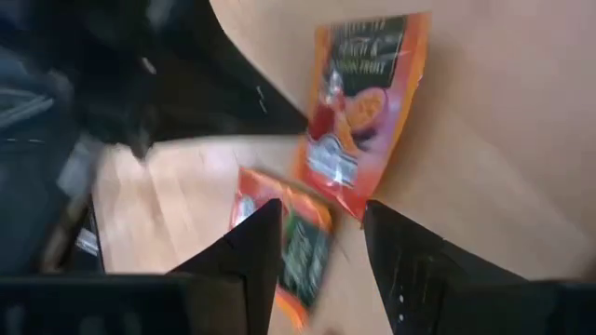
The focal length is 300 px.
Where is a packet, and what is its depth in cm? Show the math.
Pixel: (371, 51)
Endpoints: (344, 208), (374, 20)
Size in pixels = √((374 - 344)² + (208 - 20)²) = 190 px
Real size ≈ 7.7 cm
Distance = focal length × real size / size in pixels = 300 × 7.7 / 190 = 12.2 cm
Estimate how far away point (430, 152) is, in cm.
11.0
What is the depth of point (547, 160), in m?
0.09
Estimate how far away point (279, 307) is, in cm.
16.9
